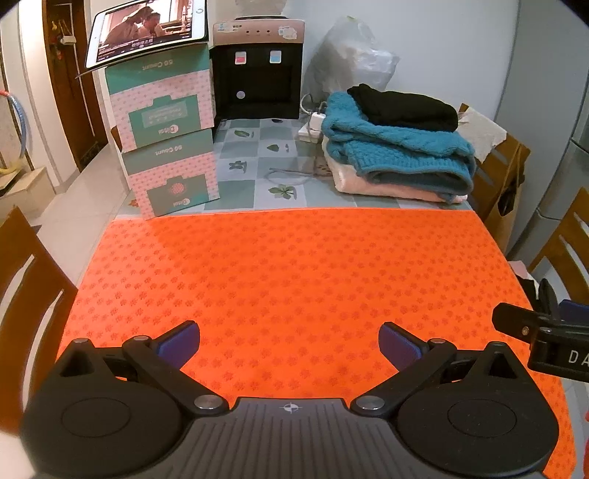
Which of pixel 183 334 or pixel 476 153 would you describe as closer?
pixel 183 334

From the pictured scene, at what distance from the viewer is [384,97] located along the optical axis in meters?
0.504

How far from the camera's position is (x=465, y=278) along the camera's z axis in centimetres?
41.0

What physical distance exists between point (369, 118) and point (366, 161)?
12.2cm

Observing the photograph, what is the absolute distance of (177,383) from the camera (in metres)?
0.068

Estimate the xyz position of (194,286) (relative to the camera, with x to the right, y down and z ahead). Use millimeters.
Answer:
(-142, 43, 389)

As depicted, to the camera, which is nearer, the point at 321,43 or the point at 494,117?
the point at 321,43

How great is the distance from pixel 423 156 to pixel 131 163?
0.535 metres

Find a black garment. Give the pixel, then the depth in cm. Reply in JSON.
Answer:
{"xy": [404, 107], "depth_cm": 46.8}

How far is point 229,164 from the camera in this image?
62.6 cm

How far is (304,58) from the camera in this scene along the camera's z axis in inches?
32.92

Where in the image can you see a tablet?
(147,30)

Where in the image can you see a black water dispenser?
(258,73)

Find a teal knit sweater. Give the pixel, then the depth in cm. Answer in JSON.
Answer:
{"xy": [397, 147], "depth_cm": 47.4}

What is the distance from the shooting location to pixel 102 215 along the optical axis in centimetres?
170.7

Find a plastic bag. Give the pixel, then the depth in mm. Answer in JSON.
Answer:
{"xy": [349, 55], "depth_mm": 593}

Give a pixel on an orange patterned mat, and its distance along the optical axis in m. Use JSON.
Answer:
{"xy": [287, 265], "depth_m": 0.420}

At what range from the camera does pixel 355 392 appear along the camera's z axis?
0.292 m

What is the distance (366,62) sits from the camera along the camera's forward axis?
1.909ft

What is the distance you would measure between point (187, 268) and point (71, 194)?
2500 millimetres

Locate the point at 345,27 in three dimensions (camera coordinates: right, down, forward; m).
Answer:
(0.192, -0.791, 0.690)

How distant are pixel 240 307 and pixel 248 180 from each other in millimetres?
317

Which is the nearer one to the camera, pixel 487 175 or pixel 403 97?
pixel 403 97
